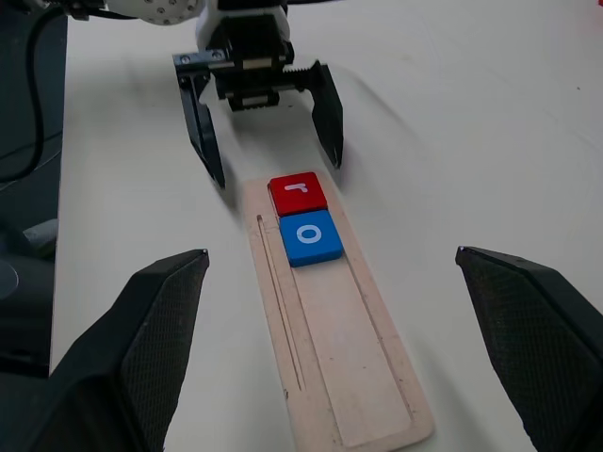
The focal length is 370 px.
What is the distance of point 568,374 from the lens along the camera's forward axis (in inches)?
2.44

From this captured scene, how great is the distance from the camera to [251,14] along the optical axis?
0.23 meters

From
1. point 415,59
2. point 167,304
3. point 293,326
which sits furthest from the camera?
point 415,59

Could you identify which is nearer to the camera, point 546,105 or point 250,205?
point 250,205

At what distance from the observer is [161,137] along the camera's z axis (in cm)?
28.0

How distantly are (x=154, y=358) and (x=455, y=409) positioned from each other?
6.20 inches

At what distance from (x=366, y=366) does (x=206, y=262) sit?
4.40 inches

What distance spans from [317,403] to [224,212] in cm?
12.6

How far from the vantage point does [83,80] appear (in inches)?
12.70

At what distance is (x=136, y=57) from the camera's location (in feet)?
1.13

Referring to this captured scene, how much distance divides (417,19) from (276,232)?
35.1 centimetres

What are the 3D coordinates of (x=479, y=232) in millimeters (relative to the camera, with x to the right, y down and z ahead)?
(115, 4, 233)

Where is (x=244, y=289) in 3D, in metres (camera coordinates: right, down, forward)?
(-0.029, 0.035, 0.205)

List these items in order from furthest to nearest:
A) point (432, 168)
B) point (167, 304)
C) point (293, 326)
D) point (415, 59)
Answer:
point (415, 59)
point (432, 168)
point (293, 326)
point (167, 304)

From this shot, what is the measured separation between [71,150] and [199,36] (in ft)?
0.41

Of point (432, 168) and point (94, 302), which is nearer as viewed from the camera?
point (94, 302)

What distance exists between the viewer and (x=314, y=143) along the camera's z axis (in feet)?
0.92

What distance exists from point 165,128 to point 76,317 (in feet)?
0.51

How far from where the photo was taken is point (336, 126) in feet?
0.80

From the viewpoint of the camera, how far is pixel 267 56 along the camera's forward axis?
23.2 cm

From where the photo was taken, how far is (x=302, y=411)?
0.17 metres

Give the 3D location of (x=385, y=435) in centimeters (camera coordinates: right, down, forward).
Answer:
(3.9, 9.2, 16.2)

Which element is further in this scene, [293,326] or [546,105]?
[546,105]
